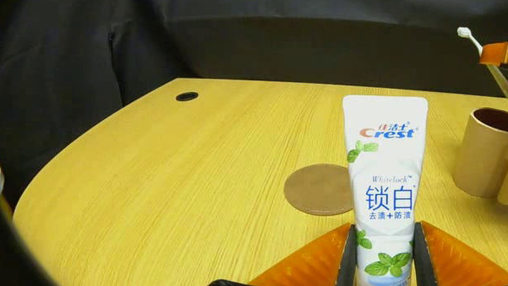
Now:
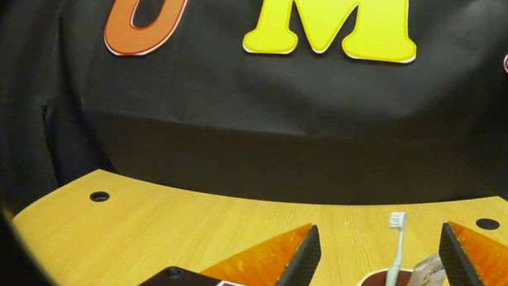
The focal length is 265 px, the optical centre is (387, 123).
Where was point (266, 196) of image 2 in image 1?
[356, 81]
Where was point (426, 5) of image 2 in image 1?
out of view
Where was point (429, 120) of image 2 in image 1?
[496, 25]
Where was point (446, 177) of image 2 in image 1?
[506, 76]
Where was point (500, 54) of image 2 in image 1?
out of view
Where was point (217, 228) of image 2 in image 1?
[318, 101]
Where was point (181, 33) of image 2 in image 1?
out of view
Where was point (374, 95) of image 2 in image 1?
[454, 0]
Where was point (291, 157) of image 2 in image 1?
[382, 45]
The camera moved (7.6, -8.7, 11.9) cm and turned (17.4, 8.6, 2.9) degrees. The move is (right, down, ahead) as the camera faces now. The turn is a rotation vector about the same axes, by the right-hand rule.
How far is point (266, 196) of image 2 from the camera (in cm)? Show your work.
Match in image 1: (356, 81)
Lens distortion: too large to triangulate
Depth by eye ≈ 46.6 cm
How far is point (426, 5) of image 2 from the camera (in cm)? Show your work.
Match in image 1: out of view, so can't triangulate
Depth by eye ≈ 49.5 cm
